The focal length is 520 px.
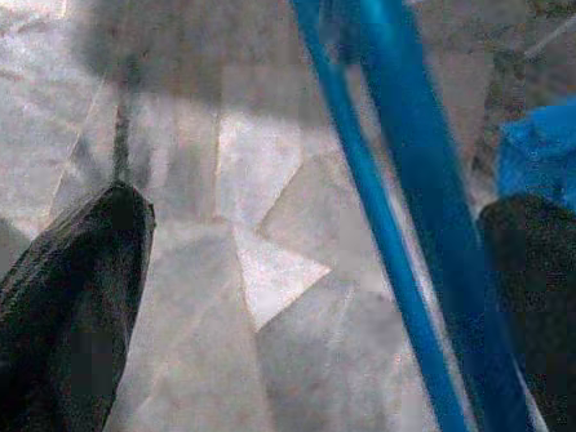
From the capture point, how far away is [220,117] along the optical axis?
0.830 meters

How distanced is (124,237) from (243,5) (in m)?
0.891

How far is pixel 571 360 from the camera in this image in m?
0.076

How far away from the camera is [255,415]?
765mm

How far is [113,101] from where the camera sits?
0.763 m

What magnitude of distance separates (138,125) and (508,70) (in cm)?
82.4

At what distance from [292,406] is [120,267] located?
761 millimetres

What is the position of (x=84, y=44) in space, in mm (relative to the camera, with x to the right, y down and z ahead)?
(-305, -257, 763)

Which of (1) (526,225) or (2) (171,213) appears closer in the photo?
(1) (526,225)

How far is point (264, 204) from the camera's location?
0.833 m

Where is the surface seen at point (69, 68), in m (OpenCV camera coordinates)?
(-0.321, -0.215, 0.746)

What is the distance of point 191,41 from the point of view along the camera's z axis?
836 millimetres

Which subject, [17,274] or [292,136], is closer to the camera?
[17,274]

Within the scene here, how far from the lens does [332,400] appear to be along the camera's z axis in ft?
2.676

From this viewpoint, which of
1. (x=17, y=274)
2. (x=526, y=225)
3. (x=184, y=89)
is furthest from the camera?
(x=184, y=89)

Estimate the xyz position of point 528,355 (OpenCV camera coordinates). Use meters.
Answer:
(0.041, 0.024, 0.089)

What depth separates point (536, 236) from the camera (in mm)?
83

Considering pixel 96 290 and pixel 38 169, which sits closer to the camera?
pixel 96 290

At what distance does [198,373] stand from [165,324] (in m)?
0.084

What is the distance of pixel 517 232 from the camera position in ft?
0.294

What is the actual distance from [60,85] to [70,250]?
75.3 cm

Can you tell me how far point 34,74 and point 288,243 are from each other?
45.1 cm

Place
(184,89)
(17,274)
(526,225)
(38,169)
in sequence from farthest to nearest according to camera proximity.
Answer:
1. (184,89)
2. (38,169)
3. (526,225)
4. (17,274)
